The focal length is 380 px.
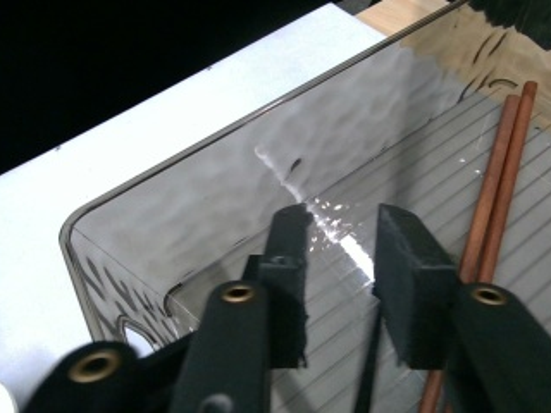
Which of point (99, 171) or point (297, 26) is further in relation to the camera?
point (297, 26)

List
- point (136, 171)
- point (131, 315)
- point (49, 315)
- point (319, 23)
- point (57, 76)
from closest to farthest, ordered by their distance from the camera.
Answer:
point (131, 315) < point (49, 315) < point (136, 171) < point (319, 23) < point (57, 76)

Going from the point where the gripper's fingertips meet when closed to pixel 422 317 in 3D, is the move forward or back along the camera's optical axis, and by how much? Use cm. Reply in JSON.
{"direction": "back", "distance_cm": 4.3}

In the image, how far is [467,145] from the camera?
21.4 cm

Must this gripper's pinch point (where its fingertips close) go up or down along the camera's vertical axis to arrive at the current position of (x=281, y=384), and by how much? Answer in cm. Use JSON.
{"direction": "down", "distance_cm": 7.2}

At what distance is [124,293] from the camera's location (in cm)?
15.1

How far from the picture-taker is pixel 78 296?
4.75 inches

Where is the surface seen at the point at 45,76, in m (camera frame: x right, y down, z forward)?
(-0.223, -0.127, 0.381)

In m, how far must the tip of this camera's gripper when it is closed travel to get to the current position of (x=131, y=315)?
0.084

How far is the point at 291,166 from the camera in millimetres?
188

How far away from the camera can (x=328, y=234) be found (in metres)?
0.199

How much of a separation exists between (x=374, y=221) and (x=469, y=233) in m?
0.047

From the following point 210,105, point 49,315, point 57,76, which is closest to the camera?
point 49,315

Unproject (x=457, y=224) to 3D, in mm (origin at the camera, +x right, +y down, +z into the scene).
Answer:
(95, 9, 188)

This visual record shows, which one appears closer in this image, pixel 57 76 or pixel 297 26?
pixel 297 26

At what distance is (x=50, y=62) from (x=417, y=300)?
1.392ft

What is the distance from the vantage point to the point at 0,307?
21.5 centimetres

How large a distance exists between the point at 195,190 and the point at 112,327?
6.4cm

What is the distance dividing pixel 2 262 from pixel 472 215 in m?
0.269

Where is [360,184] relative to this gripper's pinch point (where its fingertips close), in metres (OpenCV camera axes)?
(0.032, -0.019, 0.101)

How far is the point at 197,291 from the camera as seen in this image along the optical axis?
7.76 inches

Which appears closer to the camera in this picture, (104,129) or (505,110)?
(505,110)

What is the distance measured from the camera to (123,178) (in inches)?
9.94

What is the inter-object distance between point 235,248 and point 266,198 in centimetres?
3.4

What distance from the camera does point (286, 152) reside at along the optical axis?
0.178 m

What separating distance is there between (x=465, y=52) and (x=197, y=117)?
0.178m

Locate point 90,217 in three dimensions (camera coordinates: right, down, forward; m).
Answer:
(-0.067, 0.004, 0.141)
